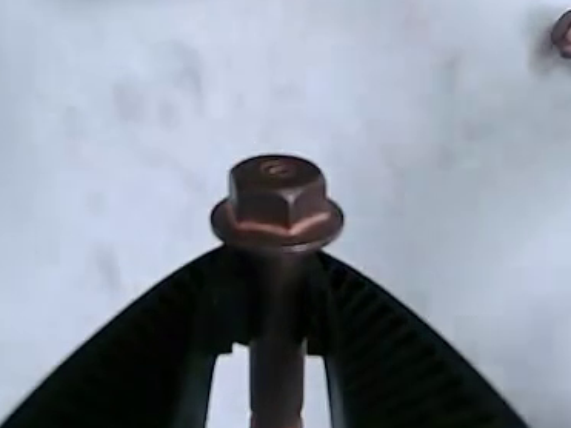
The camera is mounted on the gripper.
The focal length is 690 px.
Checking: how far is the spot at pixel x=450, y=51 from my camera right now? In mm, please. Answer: around 271 millimeters
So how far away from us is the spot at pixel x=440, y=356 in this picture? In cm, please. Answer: around 10.2 centimeters
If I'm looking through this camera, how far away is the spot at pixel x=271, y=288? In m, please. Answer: around 0.120 meters
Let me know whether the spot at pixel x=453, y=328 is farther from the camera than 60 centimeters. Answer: no
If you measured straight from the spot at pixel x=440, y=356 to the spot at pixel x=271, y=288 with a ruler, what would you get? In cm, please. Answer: around 3.2 centimeters
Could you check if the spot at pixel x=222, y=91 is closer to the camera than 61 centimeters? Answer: yes
